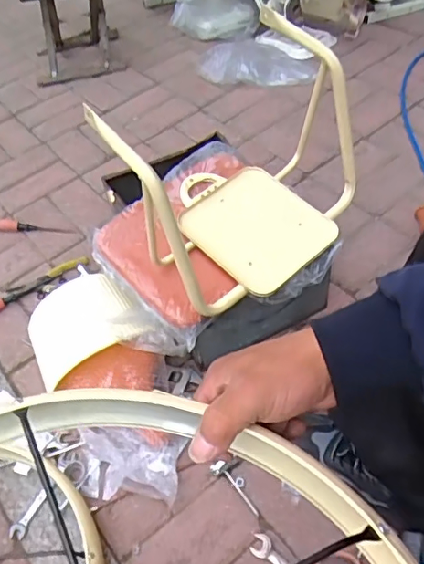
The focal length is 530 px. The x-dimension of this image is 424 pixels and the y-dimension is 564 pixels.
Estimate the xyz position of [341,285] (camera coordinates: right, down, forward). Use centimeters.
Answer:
(25.0, 0.5, 104.9)

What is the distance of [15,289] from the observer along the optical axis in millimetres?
1074

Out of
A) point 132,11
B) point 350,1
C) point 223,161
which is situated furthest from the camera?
point 132,11

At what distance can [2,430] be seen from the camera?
15.22 inches

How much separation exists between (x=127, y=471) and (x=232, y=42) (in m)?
1.24

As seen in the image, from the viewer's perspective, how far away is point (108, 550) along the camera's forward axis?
768 mm

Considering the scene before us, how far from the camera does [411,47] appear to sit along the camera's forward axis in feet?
5.08

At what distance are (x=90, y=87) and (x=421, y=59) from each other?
0.93m

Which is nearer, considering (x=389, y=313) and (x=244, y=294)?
(x=389, y=313)

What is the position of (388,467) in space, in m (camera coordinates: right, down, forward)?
(0.218, 0.230, 0.683)

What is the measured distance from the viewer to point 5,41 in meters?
1.66

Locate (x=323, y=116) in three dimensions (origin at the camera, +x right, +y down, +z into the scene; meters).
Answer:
(0.265, -0.398, 1.274)

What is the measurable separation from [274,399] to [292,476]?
0.08 metres

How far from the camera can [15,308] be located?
1050 mm

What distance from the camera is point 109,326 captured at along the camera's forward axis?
0.79 meters

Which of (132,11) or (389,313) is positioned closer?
(389,313)

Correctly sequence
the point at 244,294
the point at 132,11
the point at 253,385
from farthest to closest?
the point at 132,11, the point at 244,294, the point at 253,385

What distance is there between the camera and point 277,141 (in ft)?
4.30

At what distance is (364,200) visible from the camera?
118.3 cm

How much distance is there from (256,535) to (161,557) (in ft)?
0.45

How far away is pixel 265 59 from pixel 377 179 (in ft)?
1.80

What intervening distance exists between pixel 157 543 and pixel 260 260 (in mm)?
441

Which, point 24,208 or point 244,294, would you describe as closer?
point 244,294
